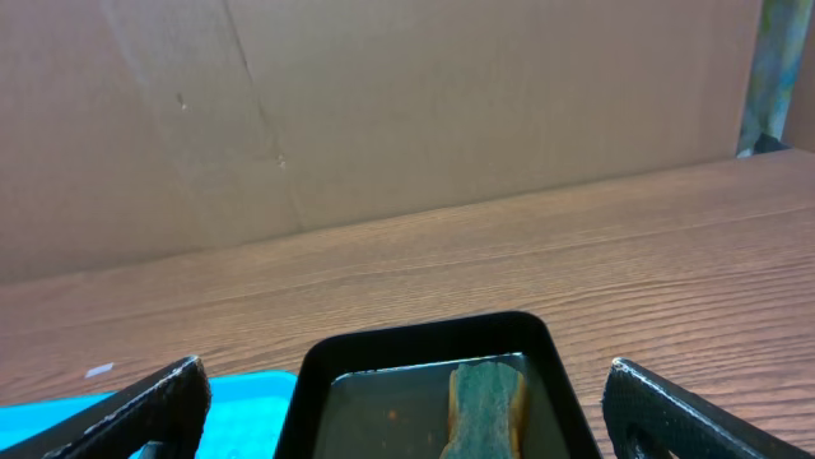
Centering the tool tip on the sponge at (488, 384) calls for a sideways translation of 5.6 centimetres to the right.
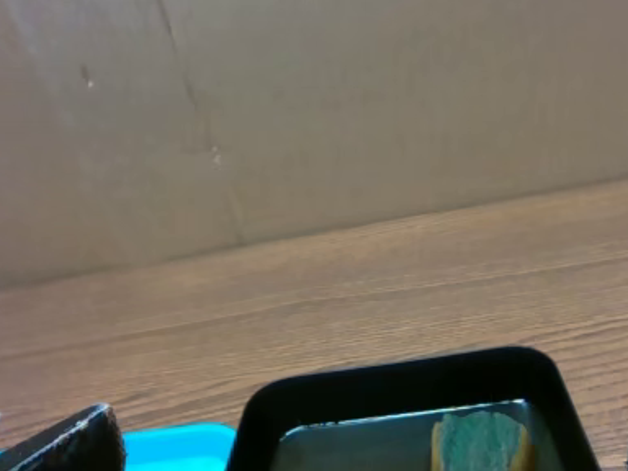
Centering the tool tip on the black tray at (329, 462) calls for a sideways translation of 2.8 centimetres to the left.
